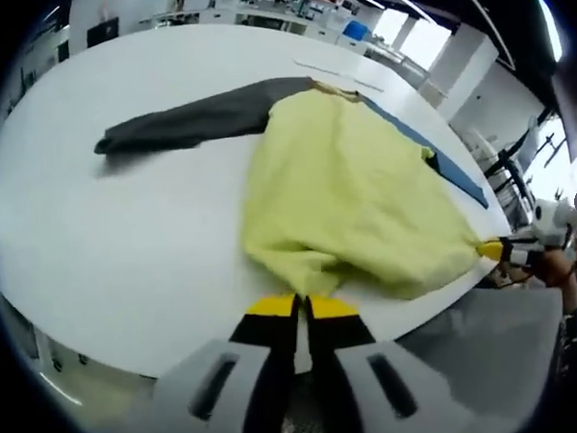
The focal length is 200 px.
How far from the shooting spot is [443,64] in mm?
2394

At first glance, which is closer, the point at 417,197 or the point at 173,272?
the point at 173,272

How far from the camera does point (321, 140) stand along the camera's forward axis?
0.770 ft

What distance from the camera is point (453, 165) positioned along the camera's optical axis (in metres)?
0.389

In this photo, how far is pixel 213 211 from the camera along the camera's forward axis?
0.168 m

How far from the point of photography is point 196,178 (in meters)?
0.180

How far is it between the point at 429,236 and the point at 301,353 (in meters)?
0.199

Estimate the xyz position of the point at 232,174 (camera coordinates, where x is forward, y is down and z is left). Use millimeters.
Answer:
(192, -41, 56)

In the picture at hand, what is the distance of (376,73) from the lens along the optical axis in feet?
2.111

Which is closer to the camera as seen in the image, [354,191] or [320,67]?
[354,191]

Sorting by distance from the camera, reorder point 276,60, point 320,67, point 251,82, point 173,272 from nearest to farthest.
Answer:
1. point 173,272
2. point 251,82
3. point 276,60
4. point 320,67

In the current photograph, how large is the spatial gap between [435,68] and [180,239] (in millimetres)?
5260

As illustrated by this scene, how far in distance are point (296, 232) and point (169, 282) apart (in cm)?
10.7

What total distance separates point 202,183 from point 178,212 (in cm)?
3.7

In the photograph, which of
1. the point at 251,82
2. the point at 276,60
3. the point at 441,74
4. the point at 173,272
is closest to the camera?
the point at 173,272

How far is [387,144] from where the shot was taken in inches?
11.29

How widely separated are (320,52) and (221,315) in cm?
84.0

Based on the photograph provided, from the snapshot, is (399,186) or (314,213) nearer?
(314,213)

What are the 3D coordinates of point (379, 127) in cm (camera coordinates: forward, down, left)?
(31.7, -16.2, -16.4)

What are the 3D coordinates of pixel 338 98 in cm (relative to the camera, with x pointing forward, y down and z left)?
(32.4, -21.9, -9.0)

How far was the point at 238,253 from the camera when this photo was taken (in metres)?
0.157

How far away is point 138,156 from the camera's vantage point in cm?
17.3

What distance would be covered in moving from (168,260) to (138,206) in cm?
6.1
